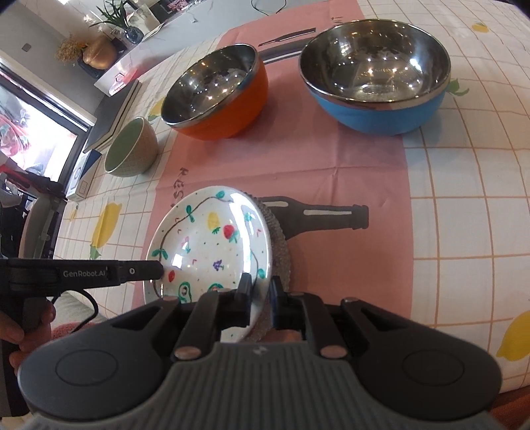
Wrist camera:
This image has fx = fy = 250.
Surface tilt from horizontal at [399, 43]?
40°
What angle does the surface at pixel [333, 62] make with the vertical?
55°
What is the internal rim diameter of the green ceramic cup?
9.3 centimeters
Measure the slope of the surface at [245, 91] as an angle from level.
83°
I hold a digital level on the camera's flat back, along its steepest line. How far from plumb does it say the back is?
56°
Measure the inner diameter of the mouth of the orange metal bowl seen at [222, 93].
11.8 centimeters
